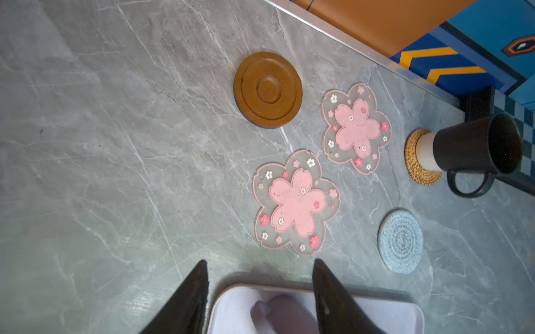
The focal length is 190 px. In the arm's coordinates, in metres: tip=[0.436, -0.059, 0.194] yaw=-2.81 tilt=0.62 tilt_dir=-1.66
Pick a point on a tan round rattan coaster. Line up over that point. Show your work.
Tan round rattan coaster: pixel (424, 176)
Where the gripper would land: (223, 215)
Error right in the image ≈ 0.393 m
Error up in the image ≈ 0.053 m
Image right, in the arm's axes = (cos(yaw), sin(yaw)) = (cos(-2.81), sin(-2.81)) = (-0.946, -0.326)
Image up, in the arm's axes = (-sin(yaw), cos(yaw)) = (0.326, -0.946)
Move = error right * image right + error up * image up = 0.393 * (-0.946, -0.326) + 0.053 * (0.326, -0.946) = (-0.354, -0.178) m
New position = tip + move = (0.436, -0.059) + (-0.354, -0.178) = (0.082, -0.237) m
Distance to move = sqrt((-0.354)^2 + (-0.178)^2) = 0.396 m
Lined up already (within 0.02 m)? 0.396 >= 0.02, so no
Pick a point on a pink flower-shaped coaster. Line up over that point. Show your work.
Pink flower-shaped coaster: pixel (298, 197)
Where the gripper would land: (223, 215)
Error right in the image ≈ 0.116 m
Error up in the image ≈ 0.020 m
Image right, in the arm's axes = (cos(yaw), sin(yaw)) = (cos(-2.81), sin(-2.81)) = (-0.946, -0.326)
Image up, in the arm's axes = (-sin(yaw), cos(yaw)) = (0.326, -0.946)
Move = error right * image right + error up * image up = 0.116 * (-0.946, -0.326) + 0.020 * (0.326, -0.946) = (-0.103, -0.057) m
New position = tip + move = (0.436, -0.059) + (-0.103, -0.057) = (0.333, -0.116) m
Distance to move = sqrt((-0.103)^2 + (-0.057)^2) = 0.118 m
Lined up already (within 0.02 m)? 0.118 >= 0.02, so no
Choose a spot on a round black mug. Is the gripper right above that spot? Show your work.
Round black mug: pixel (478, 146)
Where the gripper would land: (223, 215)
Error right in the image ≈ 0.364 m
Error up in the image ≈ 0.092 m
Image right, in the arm's axes = (cos(yaw), sin(yaw)) = (cos(-2.81), sin(-2.81)) = (-0.946, -0.326)
Image up, in the arm's axes = (-sin(yaw), cos(yaw)) = (0.326, -0.946)
Move = error right * image right + error up * image up = 0.364 * (-0.946, -0.326) + 0.092 * (0.326, -0.946) = (-0.314, -0.206) m
New position = tip + move = (0.436, -0.059) + (-0.314, -0.206) = (0.122, -0.265) m
Distance to move = sqrt((-0.314)^2 + (-0.206)^2) = 0.376 m
Lined up (within 0.02 m)? 0.376 >= 0.02, so no
